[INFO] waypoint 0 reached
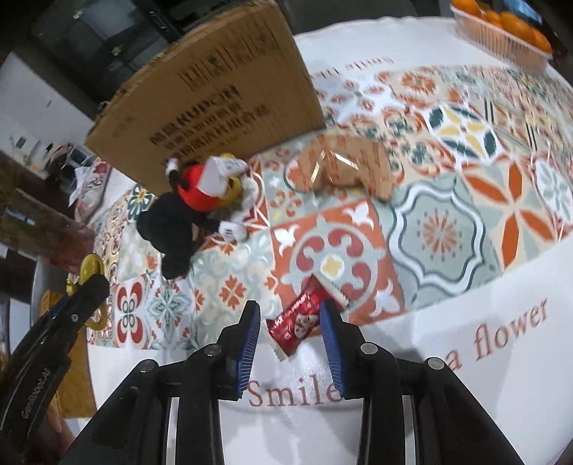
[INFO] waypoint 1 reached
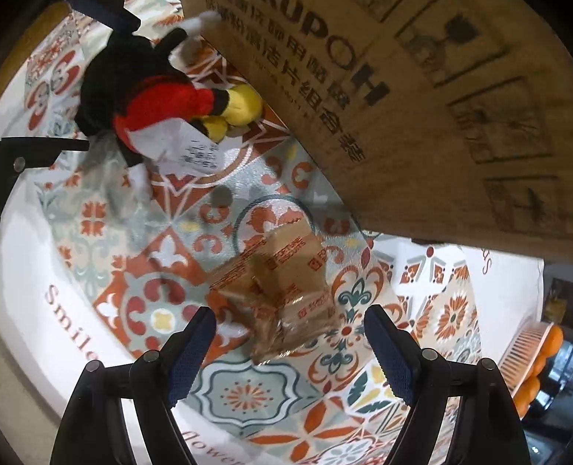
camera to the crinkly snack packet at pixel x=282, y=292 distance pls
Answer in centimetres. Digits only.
11.2
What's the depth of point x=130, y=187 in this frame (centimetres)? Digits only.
12.6
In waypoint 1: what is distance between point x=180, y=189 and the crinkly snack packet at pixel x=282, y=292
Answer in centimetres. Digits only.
9.0
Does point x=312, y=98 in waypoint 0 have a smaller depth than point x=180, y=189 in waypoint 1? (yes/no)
no
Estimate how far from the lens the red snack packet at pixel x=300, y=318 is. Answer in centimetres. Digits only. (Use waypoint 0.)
15.6
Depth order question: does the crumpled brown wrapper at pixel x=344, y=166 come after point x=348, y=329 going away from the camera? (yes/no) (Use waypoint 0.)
yes
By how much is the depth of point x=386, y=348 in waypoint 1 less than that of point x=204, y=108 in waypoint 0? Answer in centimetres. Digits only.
9.9
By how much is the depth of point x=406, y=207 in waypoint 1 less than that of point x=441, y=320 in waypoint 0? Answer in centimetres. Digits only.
4.1
